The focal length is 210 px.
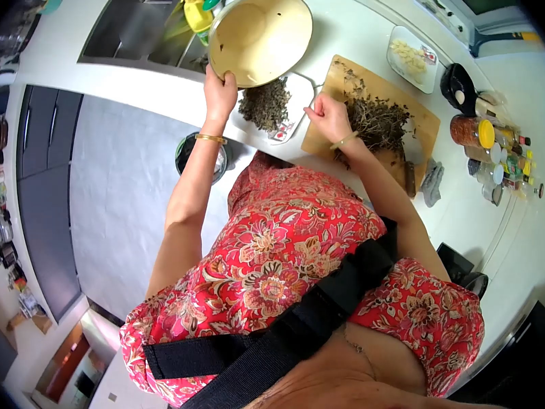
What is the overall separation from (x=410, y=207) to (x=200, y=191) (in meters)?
0.360

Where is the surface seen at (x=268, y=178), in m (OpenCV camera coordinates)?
(-0.009, -0.056, 0.447)

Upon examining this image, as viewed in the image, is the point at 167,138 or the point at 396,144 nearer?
the point at 396,144

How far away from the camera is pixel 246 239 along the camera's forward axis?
18.7 cm

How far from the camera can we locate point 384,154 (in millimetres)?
535

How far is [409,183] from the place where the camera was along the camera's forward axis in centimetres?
55.0

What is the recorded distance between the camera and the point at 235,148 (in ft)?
4.286

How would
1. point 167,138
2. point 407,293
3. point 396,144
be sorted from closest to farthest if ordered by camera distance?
point 407,293
point 396,144
point 167,138

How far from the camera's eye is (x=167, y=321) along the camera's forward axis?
141 mm

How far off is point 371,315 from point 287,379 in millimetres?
80

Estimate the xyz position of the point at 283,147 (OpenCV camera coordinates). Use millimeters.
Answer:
(29, -148, 534)

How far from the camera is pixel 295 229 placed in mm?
200

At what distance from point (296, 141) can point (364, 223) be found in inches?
14.94

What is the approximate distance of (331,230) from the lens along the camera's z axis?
193 millimetres

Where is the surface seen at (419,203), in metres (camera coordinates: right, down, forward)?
(0.524, -0.004, 0.611)

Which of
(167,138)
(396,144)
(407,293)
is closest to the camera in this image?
(407,293)

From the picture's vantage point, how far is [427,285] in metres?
0.141

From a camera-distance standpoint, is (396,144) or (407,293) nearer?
(407,293)

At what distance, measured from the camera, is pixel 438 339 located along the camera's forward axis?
0.106m

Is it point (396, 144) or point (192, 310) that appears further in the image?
point (396, 144)

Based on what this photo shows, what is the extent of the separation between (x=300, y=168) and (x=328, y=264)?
310 mm

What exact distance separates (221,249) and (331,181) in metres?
0.309

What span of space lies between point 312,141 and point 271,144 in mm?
108
